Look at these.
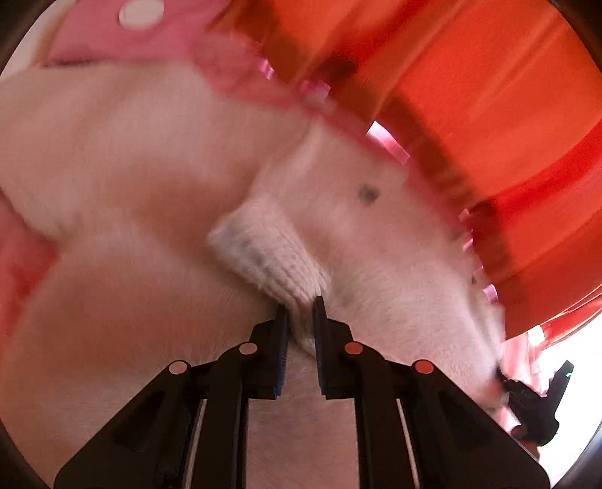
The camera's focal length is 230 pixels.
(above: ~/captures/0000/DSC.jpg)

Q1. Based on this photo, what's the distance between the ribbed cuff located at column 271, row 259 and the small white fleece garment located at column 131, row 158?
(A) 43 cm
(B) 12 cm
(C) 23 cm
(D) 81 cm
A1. (B)

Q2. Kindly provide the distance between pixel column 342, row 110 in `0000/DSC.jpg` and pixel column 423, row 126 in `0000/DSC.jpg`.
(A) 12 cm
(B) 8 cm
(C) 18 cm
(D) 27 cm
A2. (A)

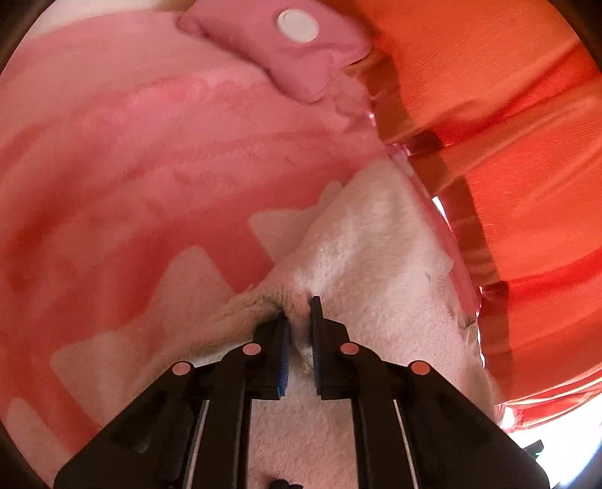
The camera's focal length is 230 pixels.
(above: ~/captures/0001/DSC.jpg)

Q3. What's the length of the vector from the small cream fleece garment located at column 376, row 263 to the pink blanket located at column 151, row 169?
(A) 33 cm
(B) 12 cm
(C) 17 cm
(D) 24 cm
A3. (C)

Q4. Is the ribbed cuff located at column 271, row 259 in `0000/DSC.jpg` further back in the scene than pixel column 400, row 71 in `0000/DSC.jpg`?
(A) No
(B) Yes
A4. (A)

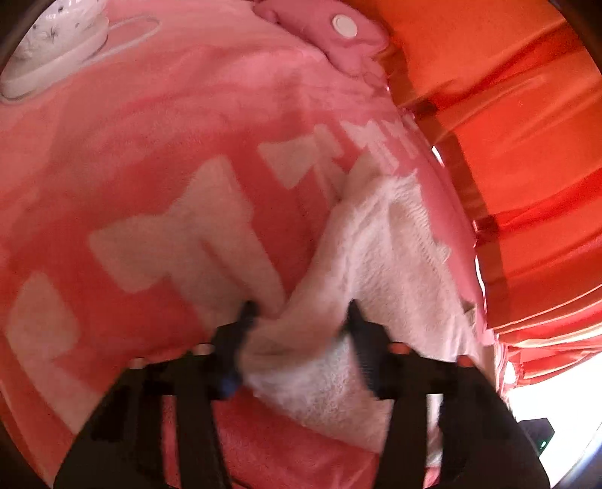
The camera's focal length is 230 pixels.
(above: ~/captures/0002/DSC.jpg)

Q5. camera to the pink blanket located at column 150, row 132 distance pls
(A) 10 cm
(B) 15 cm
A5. (A)

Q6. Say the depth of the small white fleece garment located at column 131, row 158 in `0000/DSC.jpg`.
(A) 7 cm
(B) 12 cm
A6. (B)

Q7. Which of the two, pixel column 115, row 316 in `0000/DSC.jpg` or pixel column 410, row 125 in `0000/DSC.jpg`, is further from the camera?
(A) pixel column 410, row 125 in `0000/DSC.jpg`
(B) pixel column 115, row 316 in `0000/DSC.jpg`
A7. (A)

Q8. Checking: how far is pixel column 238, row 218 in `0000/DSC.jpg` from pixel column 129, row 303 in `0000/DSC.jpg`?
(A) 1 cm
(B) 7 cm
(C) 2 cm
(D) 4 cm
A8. (B)

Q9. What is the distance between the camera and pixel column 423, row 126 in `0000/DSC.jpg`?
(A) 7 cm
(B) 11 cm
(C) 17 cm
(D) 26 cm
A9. (D)

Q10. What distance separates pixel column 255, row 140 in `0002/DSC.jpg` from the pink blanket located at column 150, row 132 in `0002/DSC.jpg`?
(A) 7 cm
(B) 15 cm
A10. (A)

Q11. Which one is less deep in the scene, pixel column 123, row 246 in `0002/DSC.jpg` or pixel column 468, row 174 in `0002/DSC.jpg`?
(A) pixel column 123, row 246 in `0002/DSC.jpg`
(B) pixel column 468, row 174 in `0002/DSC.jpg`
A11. (A)

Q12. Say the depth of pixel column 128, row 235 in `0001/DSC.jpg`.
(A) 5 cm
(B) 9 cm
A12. (B)

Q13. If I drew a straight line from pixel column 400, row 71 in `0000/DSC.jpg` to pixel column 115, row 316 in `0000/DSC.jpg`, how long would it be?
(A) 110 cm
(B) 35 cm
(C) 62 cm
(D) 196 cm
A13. (B)

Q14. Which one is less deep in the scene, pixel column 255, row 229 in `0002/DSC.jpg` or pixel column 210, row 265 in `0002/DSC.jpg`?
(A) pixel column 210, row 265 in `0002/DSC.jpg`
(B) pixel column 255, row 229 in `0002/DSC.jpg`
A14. (A)

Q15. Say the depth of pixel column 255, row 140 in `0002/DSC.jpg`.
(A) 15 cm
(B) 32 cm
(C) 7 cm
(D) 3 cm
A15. (A)

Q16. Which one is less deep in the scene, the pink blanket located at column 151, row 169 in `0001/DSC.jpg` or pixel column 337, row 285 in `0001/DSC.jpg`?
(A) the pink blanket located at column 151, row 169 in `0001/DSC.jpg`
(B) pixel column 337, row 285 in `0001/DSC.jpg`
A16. (A)

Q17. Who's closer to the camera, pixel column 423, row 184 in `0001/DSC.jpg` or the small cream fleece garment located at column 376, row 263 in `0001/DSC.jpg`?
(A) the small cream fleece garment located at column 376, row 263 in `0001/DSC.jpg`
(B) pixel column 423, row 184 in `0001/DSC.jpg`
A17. (A)

